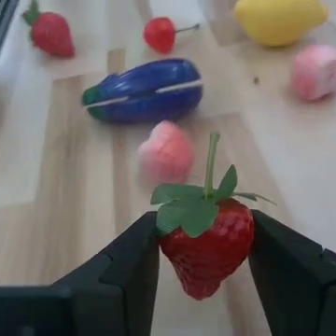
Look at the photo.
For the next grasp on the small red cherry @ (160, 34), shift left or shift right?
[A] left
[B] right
A
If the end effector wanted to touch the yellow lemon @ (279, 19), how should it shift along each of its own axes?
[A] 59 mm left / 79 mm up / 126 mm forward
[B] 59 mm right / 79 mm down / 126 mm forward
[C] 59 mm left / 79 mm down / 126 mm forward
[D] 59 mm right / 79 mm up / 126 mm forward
D
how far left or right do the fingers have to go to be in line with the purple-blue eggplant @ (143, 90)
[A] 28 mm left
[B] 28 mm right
A
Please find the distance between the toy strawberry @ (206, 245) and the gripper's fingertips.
19 mm.
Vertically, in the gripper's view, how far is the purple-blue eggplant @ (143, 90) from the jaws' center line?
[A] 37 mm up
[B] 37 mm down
A
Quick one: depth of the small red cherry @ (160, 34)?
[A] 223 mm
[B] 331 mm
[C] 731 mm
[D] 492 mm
A
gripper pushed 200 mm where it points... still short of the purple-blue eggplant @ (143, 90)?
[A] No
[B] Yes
A
